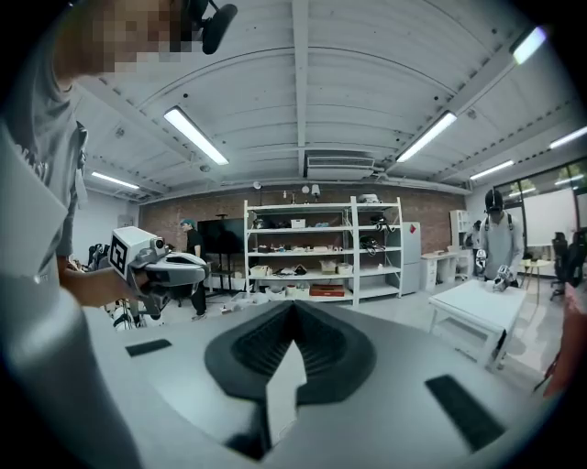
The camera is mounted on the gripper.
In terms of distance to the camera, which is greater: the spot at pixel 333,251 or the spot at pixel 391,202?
the spot at pixel 391,202

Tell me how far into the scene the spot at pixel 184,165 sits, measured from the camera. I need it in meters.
2.19 metres

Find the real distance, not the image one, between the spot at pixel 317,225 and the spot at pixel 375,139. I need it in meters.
1.79 metres

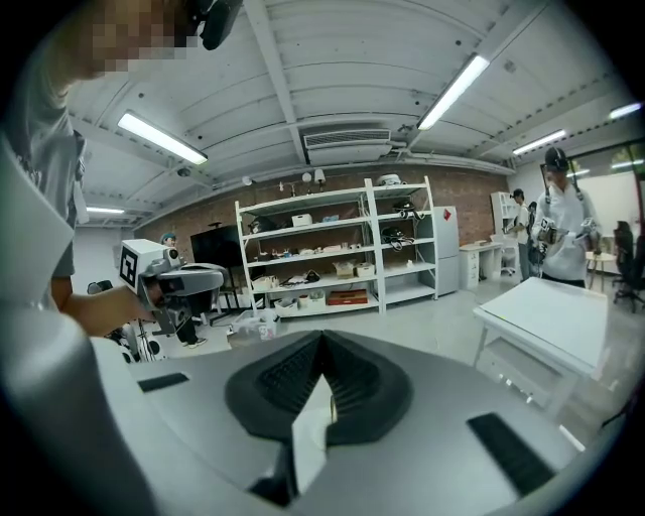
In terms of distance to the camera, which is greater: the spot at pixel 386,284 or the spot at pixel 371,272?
the spot at pixel 386,284

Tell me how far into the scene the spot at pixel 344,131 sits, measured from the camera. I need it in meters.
1.69 metres

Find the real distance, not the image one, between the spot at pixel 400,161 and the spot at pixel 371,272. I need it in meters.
2.08 metres

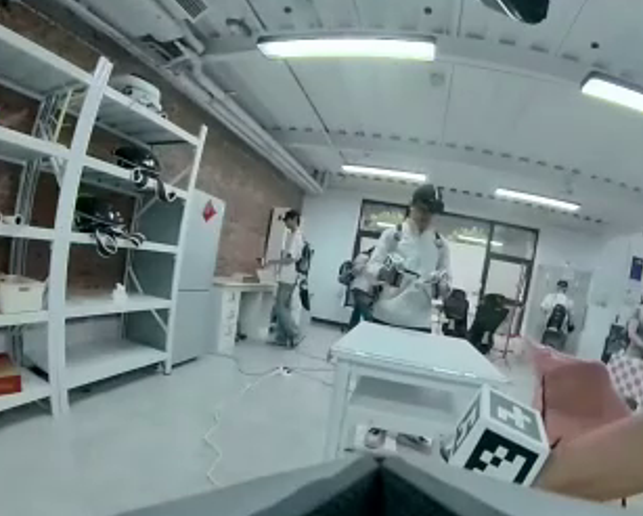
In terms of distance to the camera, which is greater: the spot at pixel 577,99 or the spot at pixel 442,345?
the spot at pixel 577,99

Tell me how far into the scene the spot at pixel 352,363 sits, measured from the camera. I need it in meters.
0.98 metres

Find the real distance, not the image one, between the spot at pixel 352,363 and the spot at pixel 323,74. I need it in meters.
2.84 metres

